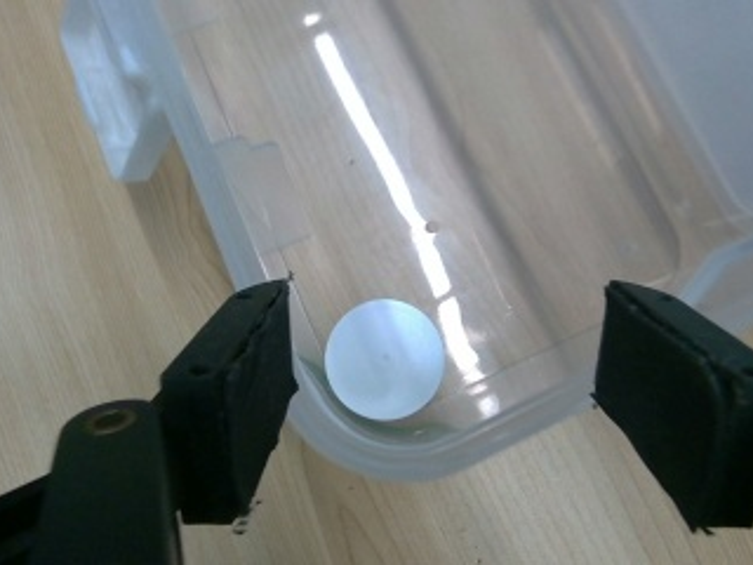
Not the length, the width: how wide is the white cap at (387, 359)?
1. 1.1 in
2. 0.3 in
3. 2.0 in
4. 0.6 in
3.
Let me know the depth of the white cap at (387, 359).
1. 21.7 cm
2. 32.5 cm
1.
